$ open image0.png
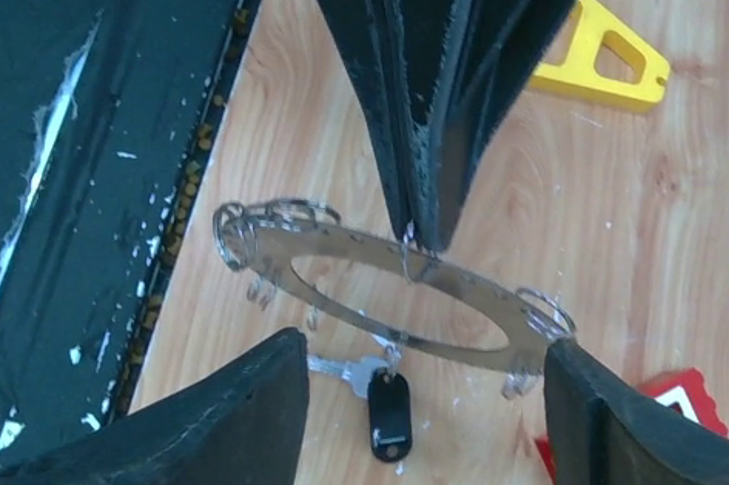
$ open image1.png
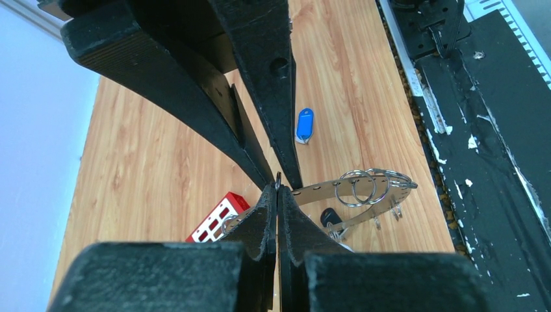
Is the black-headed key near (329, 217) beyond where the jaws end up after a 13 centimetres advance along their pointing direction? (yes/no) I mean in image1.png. No.
